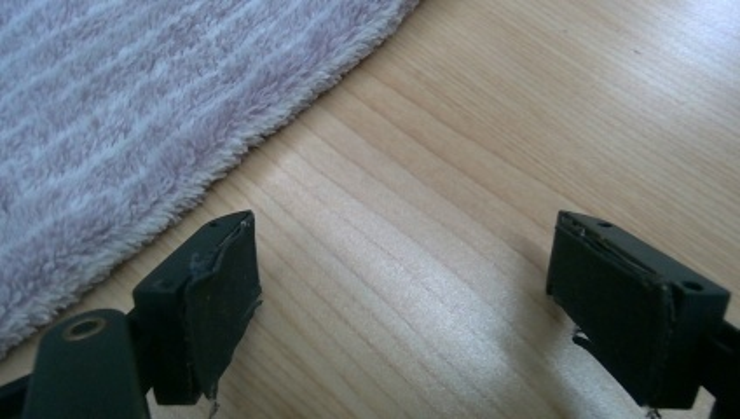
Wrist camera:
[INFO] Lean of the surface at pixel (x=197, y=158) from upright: 82°
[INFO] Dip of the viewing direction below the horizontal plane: 67°
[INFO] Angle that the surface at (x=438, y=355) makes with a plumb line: 90°
